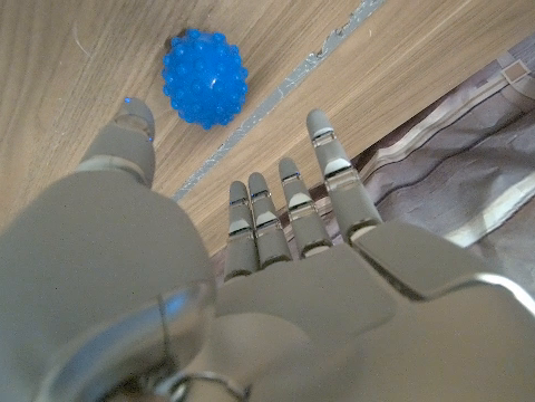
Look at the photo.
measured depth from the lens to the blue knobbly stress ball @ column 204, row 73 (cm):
16.3
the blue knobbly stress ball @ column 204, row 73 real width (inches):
2.1
